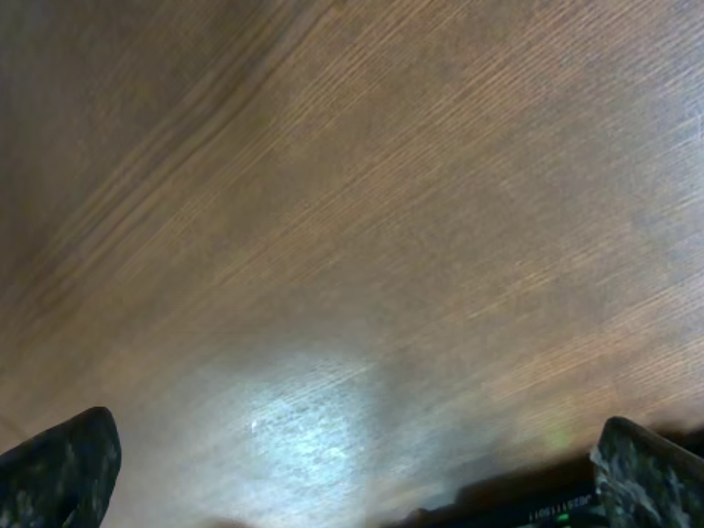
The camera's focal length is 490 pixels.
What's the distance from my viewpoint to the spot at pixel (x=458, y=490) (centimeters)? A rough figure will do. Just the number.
37
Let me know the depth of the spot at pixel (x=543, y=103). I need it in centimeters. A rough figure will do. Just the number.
24
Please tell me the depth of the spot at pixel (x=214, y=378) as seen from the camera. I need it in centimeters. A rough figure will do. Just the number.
39
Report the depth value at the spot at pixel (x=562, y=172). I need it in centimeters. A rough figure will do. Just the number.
25
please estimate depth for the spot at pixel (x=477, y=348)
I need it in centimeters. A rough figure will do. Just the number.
31
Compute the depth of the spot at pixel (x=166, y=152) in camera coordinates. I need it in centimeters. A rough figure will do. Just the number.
31
